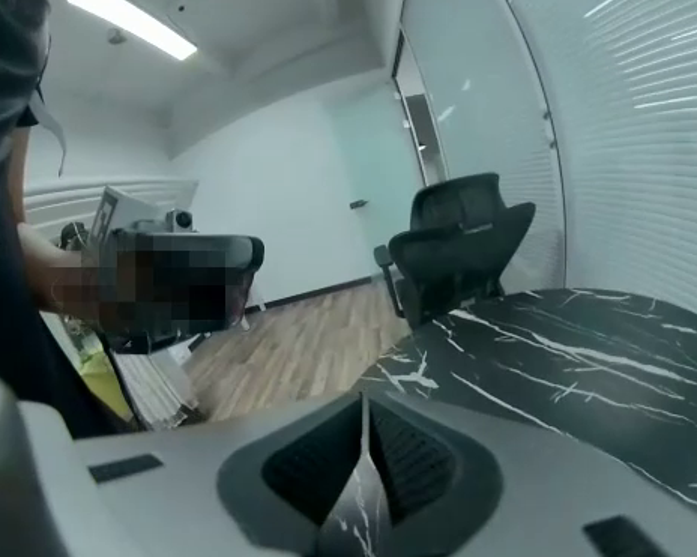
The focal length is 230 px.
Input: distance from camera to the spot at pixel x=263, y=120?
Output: Approximately 2.37 meters
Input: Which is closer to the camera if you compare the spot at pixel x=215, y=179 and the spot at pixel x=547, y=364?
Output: The spot at pixel x=547, y=364
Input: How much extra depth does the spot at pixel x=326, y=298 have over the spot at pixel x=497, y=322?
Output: Approximately 2.29 meters
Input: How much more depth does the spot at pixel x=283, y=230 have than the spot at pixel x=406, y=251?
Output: Approximately 1.98 meters
